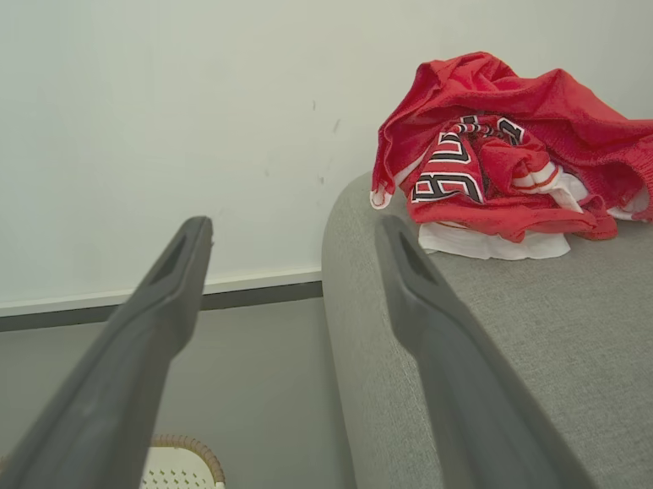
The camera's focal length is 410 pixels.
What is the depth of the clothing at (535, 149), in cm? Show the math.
Physical span ≈ 13.7 cm
Edge pixels: (517, 243), (552, 71)
Span in pixels = √((552 - 517)² + (243 - 71)²) = 176 px
Depth = focal length · physical span / span in pixels = 410 · 13.7 / 176 = 31.9 cm
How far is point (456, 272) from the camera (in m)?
0.337
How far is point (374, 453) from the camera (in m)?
0.306
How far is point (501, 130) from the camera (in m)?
0.340
